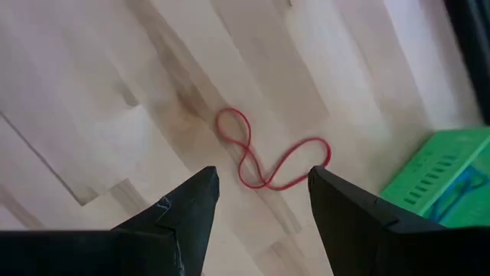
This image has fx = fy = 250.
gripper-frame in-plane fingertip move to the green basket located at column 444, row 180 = 148 mm to the right, 45 mm down
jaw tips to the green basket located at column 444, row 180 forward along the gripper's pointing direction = 75 mm
